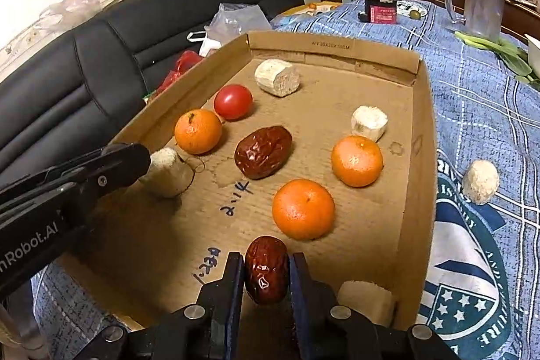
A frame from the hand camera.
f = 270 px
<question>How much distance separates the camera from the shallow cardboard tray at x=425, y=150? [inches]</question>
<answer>Looks like 6.1in.</answer>
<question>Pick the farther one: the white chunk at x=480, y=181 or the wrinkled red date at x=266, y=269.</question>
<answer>It's the white chunk.</answer>
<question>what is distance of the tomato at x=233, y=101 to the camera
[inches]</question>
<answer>That's 8.2in.</answer>
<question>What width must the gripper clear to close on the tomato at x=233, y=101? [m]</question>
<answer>I'd estimate 0.033m.</answer>
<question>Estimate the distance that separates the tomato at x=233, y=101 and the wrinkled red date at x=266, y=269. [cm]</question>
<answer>About 14.6cm.</answer>
